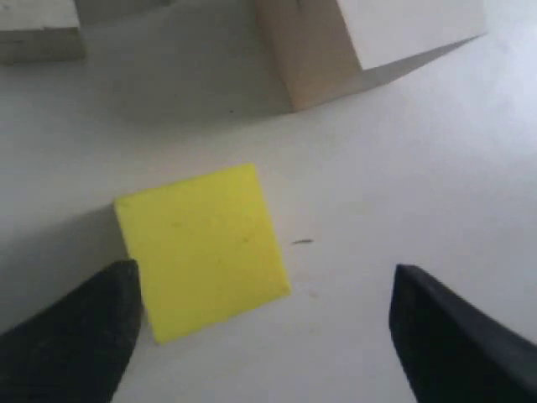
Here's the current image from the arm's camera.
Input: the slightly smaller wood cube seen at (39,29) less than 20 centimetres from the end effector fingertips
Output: yep
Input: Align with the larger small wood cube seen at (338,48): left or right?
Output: right
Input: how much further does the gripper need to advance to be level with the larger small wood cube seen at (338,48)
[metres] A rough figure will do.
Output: approximately 0.10 metres
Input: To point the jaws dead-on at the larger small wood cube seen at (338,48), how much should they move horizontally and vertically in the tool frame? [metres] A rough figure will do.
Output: 0.03 metres right, 0.06 metres up
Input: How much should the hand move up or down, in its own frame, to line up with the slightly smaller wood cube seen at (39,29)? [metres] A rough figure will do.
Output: 0.07 metres up
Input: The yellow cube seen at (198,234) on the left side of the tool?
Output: yep
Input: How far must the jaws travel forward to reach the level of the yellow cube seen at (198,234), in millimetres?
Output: approximately 50 millimetres
